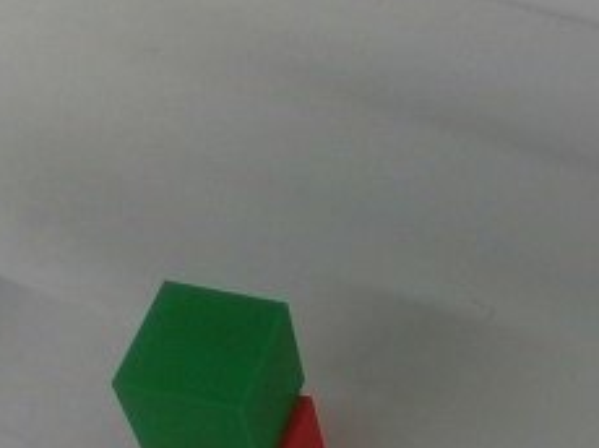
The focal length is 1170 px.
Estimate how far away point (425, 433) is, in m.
0.511
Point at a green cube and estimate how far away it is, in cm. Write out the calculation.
Position in the image: (212, 378)
Opposite edges: (126, 358), (296, 398)
Apparent size = √((296 − 126)² + (398 − 358)²) = 175 px
Real size ≈ 6.6 cm
Depth = focal length × real size ÷ apparent size = 1170 × 6.6 ÷ 175 = 44.1 cm
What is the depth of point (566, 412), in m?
0.512
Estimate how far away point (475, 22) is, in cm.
67.7
